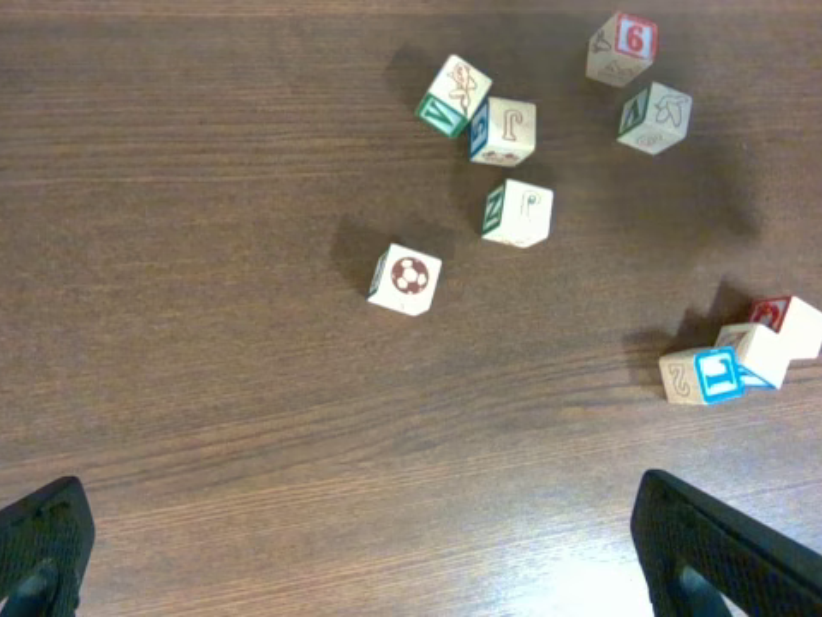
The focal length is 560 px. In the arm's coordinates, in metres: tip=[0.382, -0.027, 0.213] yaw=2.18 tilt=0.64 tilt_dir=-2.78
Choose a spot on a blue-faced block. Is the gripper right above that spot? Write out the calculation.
Blue-faced block: pixel (716, 372)
Going straight down, the gripper lands at: (293, 430)
Offset right in the image ≈ 0.250 m
Offset up in the image ≈ 0.035 m
Image right, in the arm's axes = (cos(yaw), sin(yaw)) = (cos(2.18), sin(2.18)) = (-0.572, 0.820)
Image up, in the arm's axes = (-sin(yaw), cos(yaw)) = (-0.820, -0.572)
Move = offset right * image right + offset up * image up = 0.250 * (-0.572, 0.820) + 0.035 * (-0.820, -0.572) = (-0.172, 0.185) m
Goal = tip + move = (0.382, -0.027) + (-0.172, 0.185) = (0.210, 0.158) m
Distance to move = sqrt((-0.172)^2 + 0.185^2) = 0.253 m
Lined up (within 0.02 m)? 0.253 >= 0.02, so no
